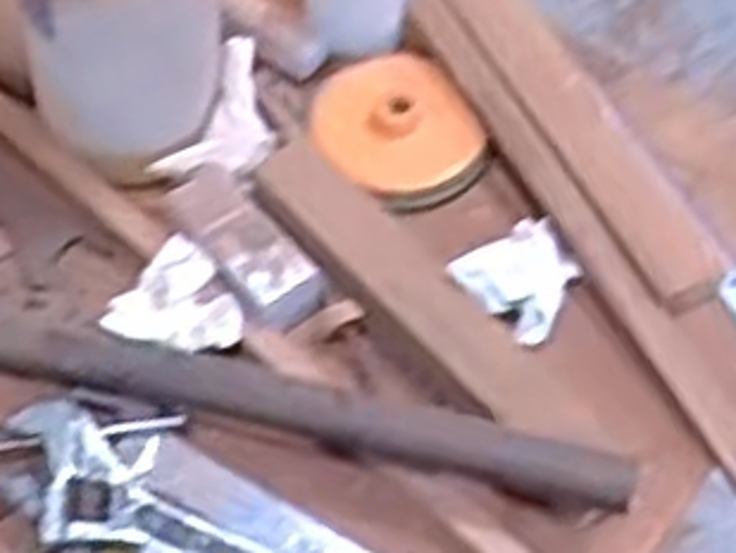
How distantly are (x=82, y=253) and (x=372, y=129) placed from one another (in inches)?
6.53

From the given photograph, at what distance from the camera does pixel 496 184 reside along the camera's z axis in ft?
2.644

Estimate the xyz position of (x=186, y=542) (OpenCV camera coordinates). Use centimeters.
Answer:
(-8.1, 11.8, 66.8)

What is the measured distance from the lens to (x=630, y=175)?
0.793 metres

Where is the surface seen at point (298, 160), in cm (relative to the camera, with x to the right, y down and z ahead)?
(-3.6, -5.9, 77.7)

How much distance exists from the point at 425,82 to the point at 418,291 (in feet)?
0.474

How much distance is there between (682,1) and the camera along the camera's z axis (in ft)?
5.803

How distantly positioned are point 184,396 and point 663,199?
27.5 cm

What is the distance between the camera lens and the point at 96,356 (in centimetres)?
68.7

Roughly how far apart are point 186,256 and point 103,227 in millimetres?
59

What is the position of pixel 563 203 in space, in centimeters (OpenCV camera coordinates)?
(9.9, -3.7, 78.1)

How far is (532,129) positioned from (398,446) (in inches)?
7.93

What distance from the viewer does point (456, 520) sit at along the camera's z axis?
685 millimetres

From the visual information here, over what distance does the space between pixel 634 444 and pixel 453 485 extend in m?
0.092

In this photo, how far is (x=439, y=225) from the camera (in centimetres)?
82.1

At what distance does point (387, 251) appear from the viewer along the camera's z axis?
0.736 meters

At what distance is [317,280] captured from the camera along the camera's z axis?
735 millimetres

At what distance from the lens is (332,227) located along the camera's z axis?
75.1cm
